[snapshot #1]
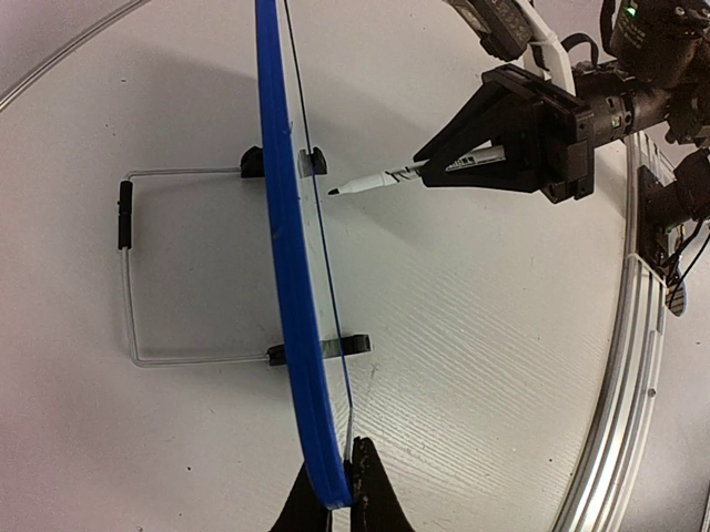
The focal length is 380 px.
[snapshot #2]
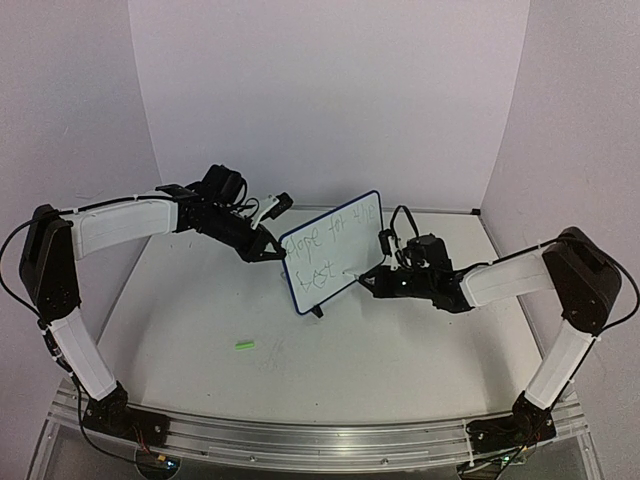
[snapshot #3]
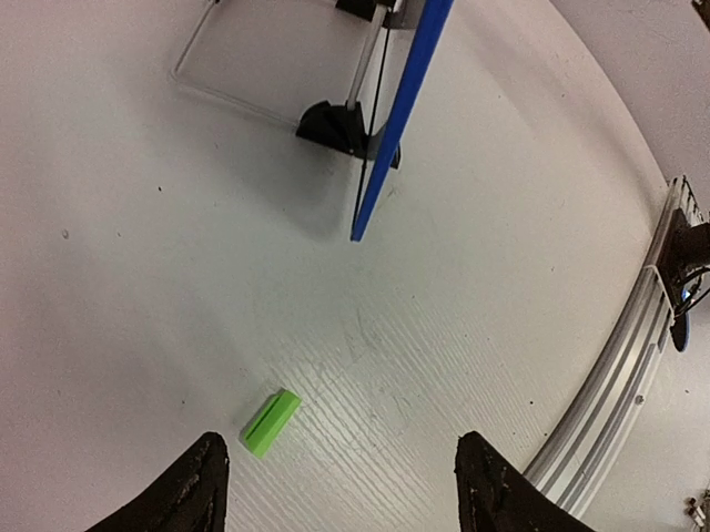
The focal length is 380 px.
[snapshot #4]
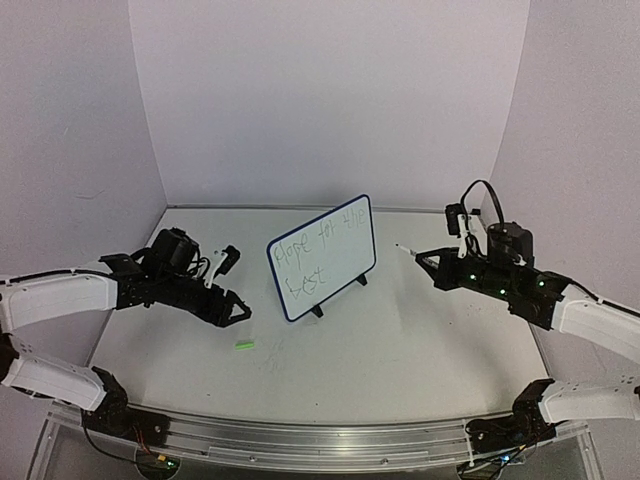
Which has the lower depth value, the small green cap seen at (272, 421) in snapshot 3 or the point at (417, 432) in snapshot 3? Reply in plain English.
The small green cap seen at (272, 421) in snapshot 3, by the look of it.
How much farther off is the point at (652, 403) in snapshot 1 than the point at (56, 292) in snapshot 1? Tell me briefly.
Close to 9.6 centimetres.
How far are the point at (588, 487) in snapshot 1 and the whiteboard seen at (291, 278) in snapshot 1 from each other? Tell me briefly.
roughly 40.1 centimetres
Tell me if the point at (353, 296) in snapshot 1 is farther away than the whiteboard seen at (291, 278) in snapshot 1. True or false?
True
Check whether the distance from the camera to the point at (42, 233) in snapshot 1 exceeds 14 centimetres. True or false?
True
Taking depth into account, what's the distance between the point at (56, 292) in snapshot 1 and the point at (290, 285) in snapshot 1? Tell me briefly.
roughly 27.7 centimetres
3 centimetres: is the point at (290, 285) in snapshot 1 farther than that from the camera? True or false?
True
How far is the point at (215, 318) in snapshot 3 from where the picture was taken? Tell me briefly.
20.2 centimetres from the camera.
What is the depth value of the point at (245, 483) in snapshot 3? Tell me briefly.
Roughly 18.4 centimetres.
